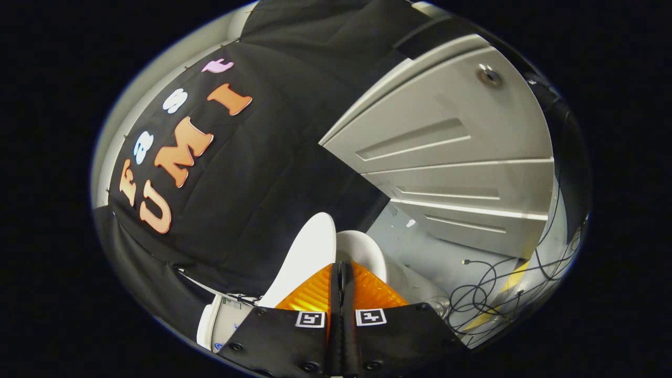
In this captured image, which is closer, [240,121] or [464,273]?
[464,273]

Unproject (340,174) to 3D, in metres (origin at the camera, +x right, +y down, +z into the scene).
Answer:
(-0.003, -0.151, 1.019)

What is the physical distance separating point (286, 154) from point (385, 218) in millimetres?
743

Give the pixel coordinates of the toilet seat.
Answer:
(365, 251)

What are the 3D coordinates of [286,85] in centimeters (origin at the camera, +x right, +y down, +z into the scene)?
(-31.4, -73.5, 76.6)

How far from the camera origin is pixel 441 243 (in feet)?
2.10

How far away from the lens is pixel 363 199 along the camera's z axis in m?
1.13

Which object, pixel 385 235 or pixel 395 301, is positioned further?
pixel 385 235

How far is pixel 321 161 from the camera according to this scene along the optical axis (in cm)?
95.4

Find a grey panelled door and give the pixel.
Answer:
[447,157]

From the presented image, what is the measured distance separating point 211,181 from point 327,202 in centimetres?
69.6

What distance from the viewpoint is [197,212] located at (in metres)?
0.72

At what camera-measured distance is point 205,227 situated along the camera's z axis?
76.2cm

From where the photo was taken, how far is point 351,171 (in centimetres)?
104.4

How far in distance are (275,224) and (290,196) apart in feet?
0.69

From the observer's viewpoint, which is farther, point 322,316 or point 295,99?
point 295,99

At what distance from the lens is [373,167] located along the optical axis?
0.38m

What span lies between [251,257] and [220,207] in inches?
16.30

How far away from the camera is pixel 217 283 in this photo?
0.86 metres

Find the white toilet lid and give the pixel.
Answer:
(309,257)
